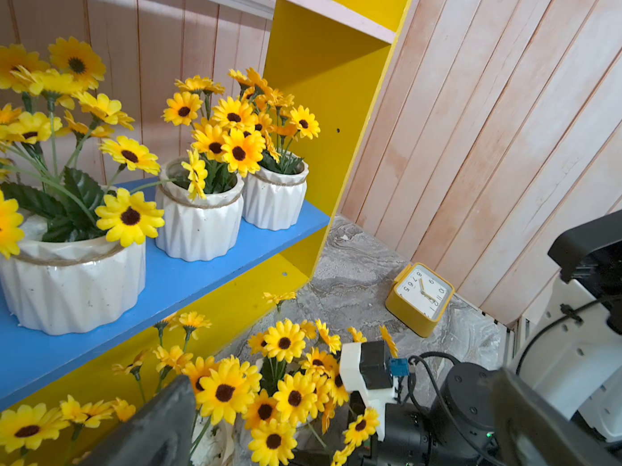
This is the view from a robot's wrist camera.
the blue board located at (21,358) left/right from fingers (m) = left 0.226
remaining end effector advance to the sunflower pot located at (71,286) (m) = 0.103
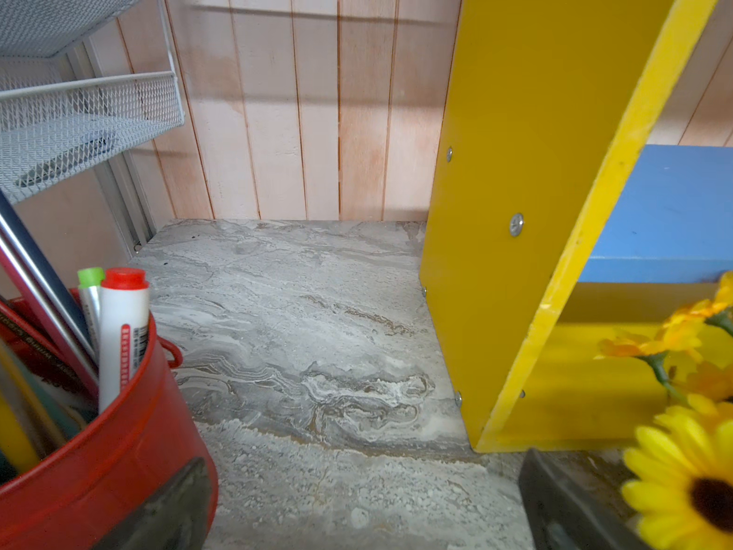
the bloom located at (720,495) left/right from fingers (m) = right 0.086
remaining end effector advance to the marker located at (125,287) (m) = 0.043
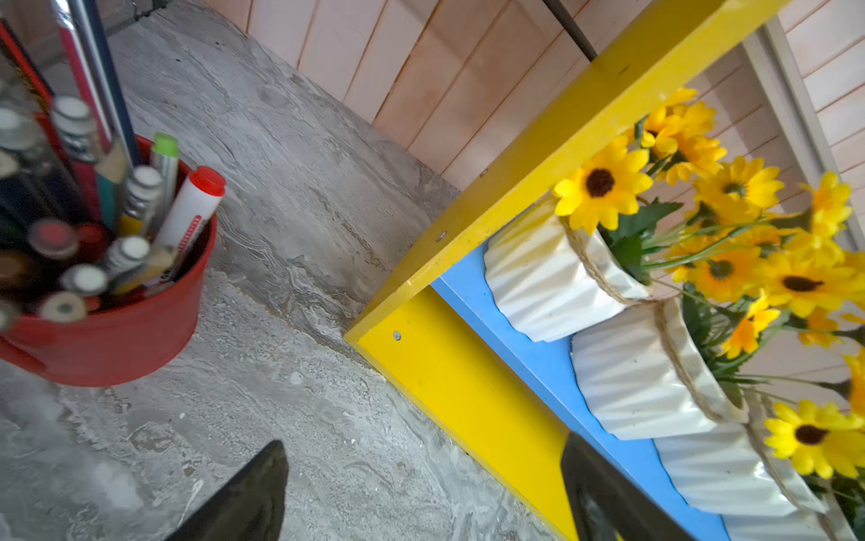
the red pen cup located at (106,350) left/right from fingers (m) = left 0.154
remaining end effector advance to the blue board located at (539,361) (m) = 0.111
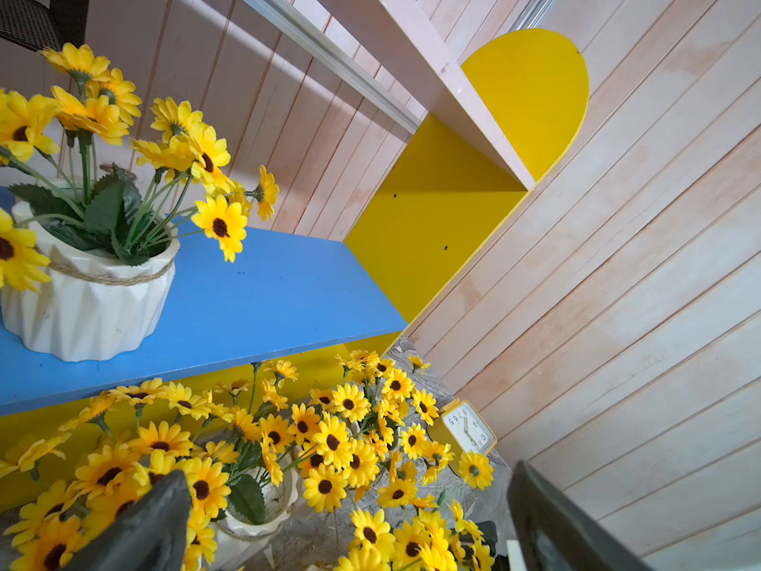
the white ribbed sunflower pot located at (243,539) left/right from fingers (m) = left 0.085
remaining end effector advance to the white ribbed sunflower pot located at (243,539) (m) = 0.087
